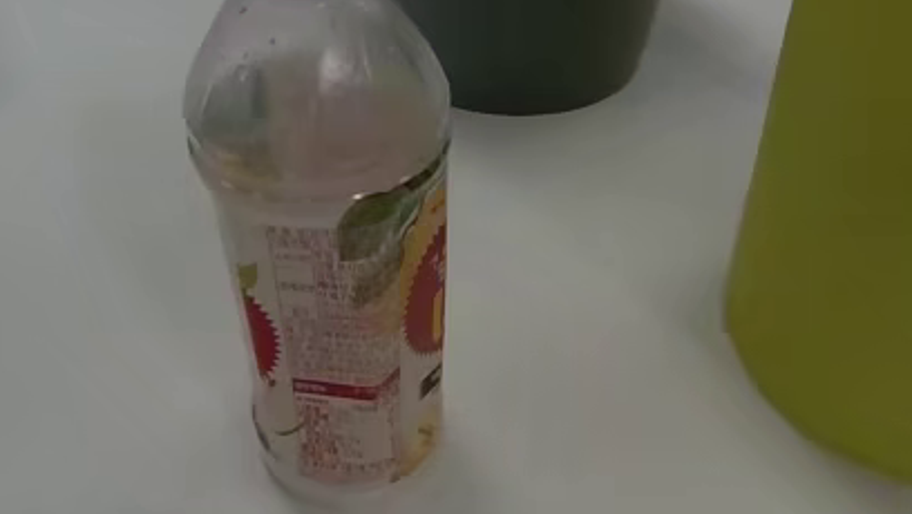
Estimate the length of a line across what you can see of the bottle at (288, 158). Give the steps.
Actual size ≈ 6.2 cm
Edges: (193, 158), (445, 158)
Size in the image = 445 − 193 = 252 px
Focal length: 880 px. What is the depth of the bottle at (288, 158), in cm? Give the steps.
Depth = focal length × actual size ÷ size in the image = 880 × 6.2 ÷ 252 = 21.7 cm
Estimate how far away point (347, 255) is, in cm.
22.4
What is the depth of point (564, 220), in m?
0.423
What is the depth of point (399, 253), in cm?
23.3
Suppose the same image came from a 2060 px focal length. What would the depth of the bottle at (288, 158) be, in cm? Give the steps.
Depth = focal length × actual size ÷ size in the image = 2060 × 6.2 ÷ 252 = 50.7 cm
